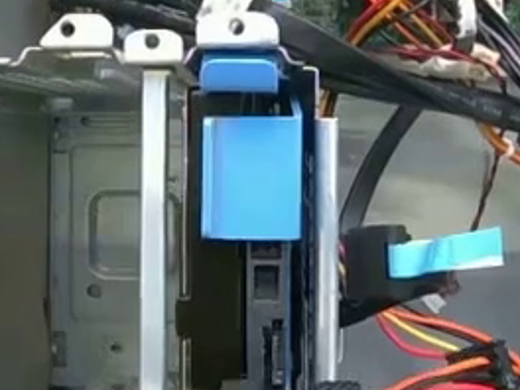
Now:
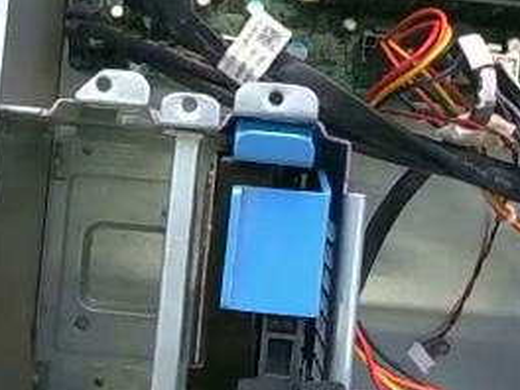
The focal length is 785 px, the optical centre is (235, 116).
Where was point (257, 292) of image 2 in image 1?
[237, 219]
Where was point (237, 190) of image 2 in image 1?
[207, 120]
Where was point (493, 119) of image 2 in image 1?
[476, 48]
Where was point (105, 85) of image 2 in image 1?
[69, 30]
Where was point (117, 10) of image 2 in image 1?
out of view
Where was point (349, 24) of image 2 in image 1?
out of view
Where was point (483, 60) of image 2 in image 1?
out of view
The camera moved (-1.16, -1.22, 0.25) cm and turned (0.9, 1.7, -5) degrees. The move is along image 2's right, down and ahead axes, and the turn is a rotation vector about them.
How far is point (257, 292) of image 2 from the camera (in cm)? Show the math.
Same point in image 1: (237, 219)
Lens distortion: small
Without the rotation = (237, 219) rotated by (-0.9, -1.7, 5) degrees = (204, 230)
Disparity in y = 230 - 292 = -62 px
Pixels from centre = 230 - 116 = 114 px
Depth = (focal length * move down - pixels from centre * move ahead) / disparity = (785 * (-1.22) - 114 * 0.25) / (-62) = (-957.7 - 28.5) / (-62) = -986.2 / (-62) = 15.9 cm
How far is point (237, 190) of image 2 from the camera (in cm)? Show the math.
Same point in image 1: (207, 120)
Lens distortion: small
Without the rotation = (207, 120) rotated by (-0.9, -1.7, 5) degrees = (183, 129)
Disparity in y = 129 - 190 = -61 px
Pixels from centre = 129 - 116 = 13 px
Depth = (focal length * move down - pixels from centre * move ahead) / disparity = (785 * (-1.22) - 13 * 0.25) / (-61) = (-957.7 - 3.25) / (-61) = -960.95 / (-61) = 15.8 cm
